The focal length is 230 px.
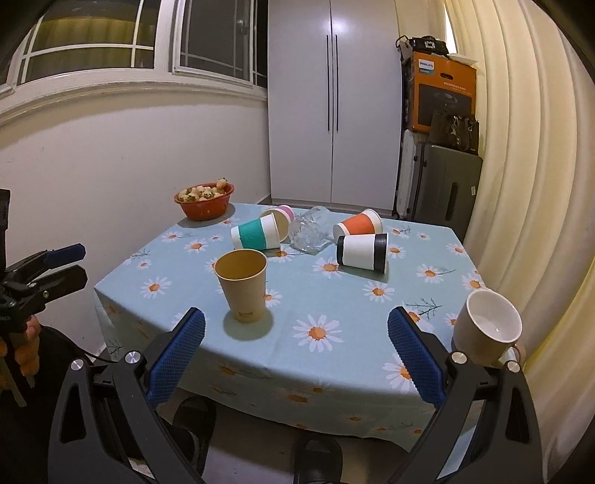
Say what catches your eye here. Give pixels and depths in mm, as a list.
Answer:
- teal-banded cup [257, 233]: 437 mm
- orange cup [359, 223]: 455 mm
- tan paper cup [244, 285]: 264 mm
- white cupboard [335, 104]: 1387 mm
- daisy tablecloth [335, 298]: 349 mm
- black-and-white cup [363, 251]: 380 mm

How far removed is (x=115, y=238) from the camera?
2.055ft

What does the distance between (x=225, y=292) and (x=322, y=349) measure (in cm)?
14.4

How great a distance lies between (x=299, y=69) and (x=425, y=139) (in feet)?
3.35

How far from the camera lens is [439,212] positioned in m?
1.07

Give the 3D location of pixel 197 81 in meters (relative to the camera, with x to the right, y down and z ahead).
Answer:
(-0.460, -0.783, 0.795)

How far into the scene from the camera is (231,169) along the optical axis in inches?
51.66

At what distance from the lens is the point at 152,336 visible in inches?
12.31

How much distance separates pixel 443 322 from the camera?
0.28 m

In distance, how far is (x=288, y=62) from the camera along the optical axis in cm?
128.8

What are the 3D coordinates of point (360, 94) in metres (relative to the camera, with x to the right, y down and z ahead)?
(0.464, -1.079, 1.294)

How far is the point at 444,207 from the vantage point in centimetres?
104.8

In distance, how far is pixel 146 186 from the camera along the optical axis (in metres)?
0.73

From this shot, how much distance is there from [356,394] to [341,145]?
1623 mm

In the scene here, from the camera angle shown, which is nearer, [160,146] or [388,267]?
[388,267]

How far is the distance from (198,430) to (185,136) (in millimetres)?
1113

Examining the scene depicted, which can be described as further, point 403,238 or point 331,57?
point 331,57

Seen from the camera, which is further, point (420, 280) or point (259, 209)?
point (259, 209)
